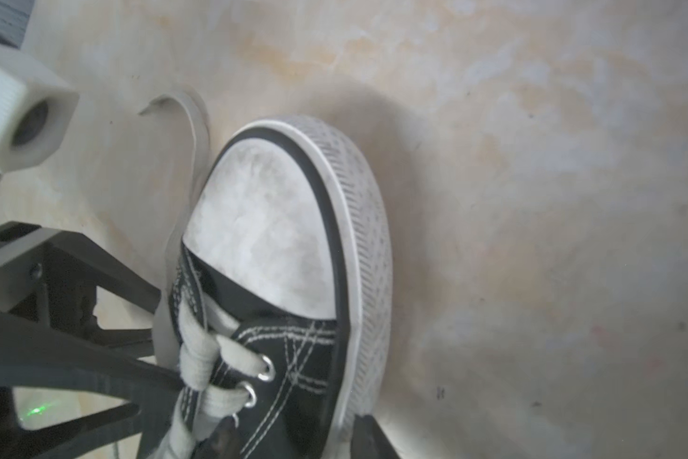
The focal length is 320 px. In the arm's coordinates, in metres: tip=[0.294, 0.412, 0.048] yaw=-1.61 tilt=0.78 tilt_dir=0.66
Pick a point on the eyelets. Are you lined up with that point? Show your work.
Eyelets: at (270, 371)
Where the gripper would land if lowered vertically: (301, 420)
Gap right in the picture ≈ -0.011 m
Gap up in the picture ≈ 0.012 m
Picture right, in the arm's axes = (cos(yaw), sin(yaw)) = (cos(-1.61), sin(-1.61)) = (-0.039, -0.999)
Picture up, in the arm's axes = (-sin(yaw), cos(yaw)) = (0.999, -0.039)
Move = gap right * picture right + gap up * picture up = -0.011 * (-0.039, -0.999) + 0.012 * (0.999, -0.039) = (0.012, 0.011) m
New position = tip + move = (0.294, 0.412) + (0.012, 0.011) = (0.306, 0.423) m
Length of the move = sqrt(0.012^2 + 0.011^2) = 0.016 m
Lined up (within 0.02 m)? 0.016 < 0.02, so yes
